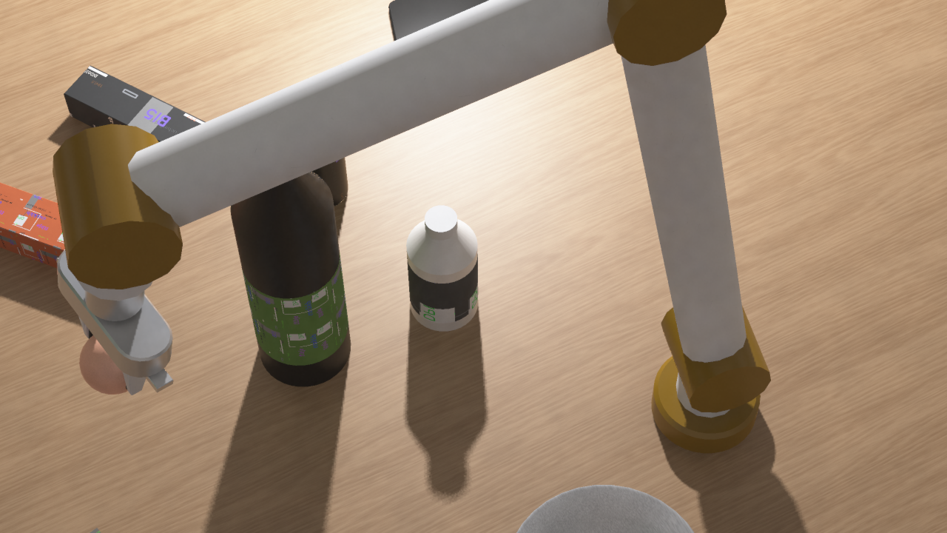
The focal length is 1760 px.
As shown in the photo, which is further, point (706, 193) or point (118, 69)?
point (118, 69)

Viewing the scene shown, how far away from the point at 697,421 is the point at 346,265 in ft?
1.27

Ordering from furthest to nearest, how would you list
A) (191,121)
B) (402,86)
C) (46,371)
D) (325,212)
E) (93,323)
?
(191,121), (46,371), (325,212), (93,323), (402,86)

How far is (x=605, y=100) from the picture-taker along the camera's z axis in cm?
186.5

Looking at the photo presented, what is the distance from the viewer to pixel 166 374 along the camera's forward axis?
4.159ft

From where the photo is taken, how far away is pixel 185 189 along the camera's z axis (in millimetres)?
1143

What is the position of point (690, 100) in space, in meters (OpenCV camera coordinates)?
(0.149, -0.114, 1.206)

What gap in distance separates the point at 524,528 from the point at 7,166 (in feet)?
2.22

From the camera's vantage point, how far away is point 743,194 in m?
1.80

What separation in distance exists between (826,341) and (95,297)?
76.5 centimetres

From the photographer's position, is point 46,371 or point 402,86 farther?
point 46,371

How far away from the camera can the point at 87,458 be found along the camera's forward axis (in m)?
1.63

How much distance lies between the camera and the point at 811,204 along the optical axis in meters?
1.79

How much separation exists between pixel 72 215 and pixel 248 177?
11.7cm

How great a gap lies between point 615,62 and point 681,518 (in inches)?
21.67

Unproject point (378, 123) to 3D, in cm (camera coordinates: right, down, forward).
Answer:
(-6.1, -9.2, 113.5)

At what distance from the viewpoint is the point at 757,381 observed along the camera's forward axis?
1549 millimetres

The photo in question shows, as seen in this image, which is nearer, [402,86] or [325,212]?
[402,86]

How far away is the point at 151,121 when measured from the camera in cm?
180.5

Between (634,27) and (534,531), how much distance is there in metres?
0.61

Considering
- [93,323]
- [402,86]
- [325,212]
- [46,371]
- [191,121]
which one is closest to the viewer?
[402,86]

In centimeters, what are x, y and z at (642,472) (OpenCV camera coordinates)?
(15.6, 19.0, 162.0)

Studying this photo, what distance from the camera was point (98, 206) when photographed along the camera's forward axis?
3.711 feet
